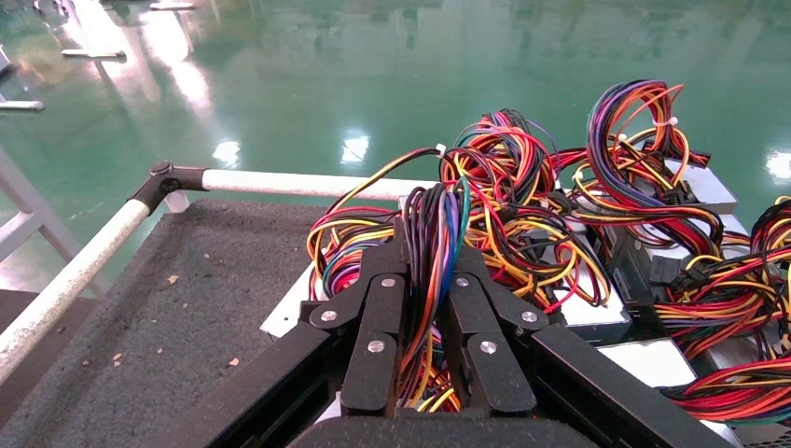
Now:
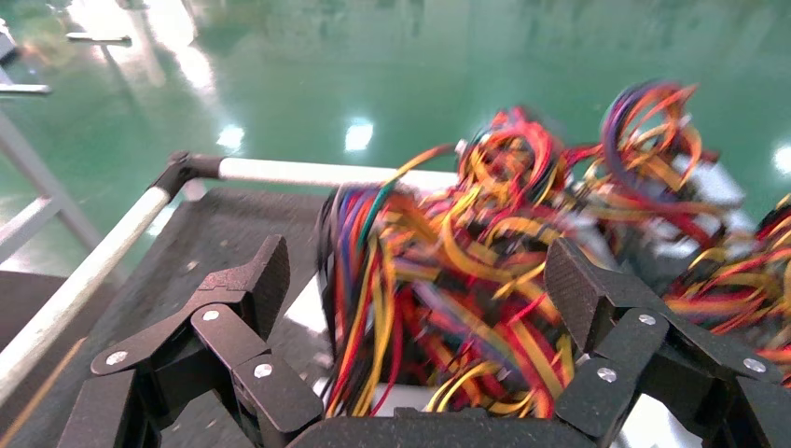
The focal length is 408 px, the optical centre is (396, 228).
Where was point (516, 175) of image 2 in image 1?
[498, 179]
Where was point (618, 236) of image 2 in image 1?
[610, 243]
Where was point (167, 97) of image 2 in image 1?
[161, 111]
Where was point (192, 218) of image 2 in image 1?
[175, 231]
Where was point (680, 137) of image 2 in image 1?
[668, 140]
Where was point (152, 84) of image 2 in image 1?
[146, 99]
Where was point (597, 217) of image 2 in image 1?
[586, 223]
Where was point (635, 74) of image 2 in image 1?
[627, 83]
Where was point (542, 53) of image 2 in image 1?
[534, 64]
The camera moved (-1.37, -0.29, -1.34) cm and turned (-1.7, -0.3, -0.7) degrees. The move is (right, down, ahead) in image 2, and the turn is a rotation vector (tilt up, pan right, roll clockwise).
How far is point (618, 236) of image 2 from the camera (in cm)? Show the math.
In image 1: (610, 243)
Lens distortion: small
With the camera's turn undone = (610, 243) rotated by (1.7, 0.3, 0.7) degrees = (612, 234)
Parallax in x = 612 - 618 = -6 px, too small to triangulate
Depth by eye ~ 37.9 cm
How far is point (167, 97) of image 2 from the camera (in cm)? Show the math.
In image 1: (161, 111)
Lens distortion: small
With the camera's turn undone = (161, 111) rotated by (1.7, 0.3, 0.7) degrees = (163, 95)
Parallax in x = 163 - 167 = -4 px, too small to triangulate
Depth by eye ~ 231.4 cm
